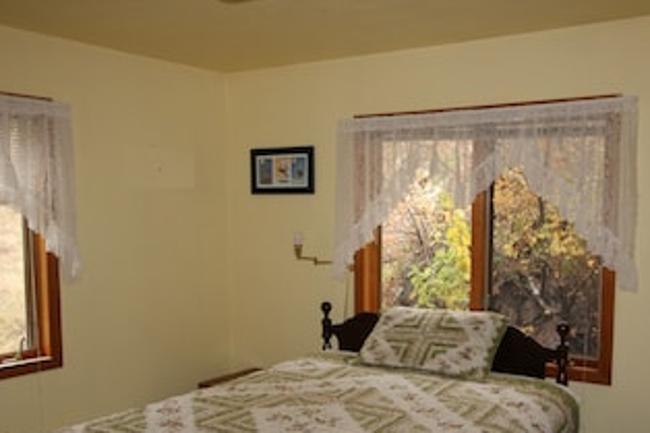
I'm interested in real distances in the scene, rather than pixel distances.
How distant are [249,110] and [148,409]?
227 cm

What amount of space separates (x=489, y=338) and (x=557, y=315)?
0.40 metres

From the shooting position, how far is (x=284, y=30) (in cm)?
348

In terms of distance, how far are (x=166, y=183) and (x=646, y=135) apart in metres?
2.60

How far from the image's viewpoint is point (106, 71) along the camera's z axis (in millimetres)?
3908

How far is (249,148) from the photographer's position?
456cm

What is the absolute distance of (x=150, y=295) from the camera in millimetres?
4116

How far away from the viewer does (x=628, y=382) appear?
3.24 m

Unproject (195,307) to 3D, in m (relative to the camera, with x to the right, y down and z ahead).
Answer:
(-0.80, 0.58, 4.40)

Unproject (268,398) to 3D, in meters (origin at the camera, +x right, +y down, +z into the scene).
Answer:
(-0.24, 0.79, 2.99)

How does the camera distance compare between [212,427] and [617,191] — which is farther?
[617,191]

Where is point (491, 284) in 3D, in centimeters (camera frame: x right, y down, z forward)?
(89, 37, 371)

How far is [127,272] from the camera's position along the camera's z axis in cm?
399

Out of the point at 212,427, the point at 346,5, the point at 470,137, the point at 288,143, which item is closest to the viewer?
the point at 212,427

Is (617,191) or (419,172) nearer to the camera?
(617,191)

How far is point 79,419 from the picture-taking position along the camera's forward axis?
372 centimetres

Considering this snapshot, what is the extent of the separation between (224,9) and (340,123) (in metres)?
1.15

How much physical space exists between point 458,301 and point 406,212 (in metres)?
0.57

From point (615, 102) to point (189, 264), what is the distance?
2559 millimetres

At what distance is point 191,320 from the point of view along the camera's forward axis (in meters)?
4.37

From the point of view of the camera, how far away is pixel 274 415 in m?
2.75

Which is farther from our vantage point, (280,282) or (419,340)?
(280,282)

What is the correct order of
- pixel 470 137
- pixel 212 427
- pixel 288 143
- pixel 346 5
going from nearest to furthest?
pixel 212 427 < pixel 346 5 < pixel 470 137 < pixel 288 143
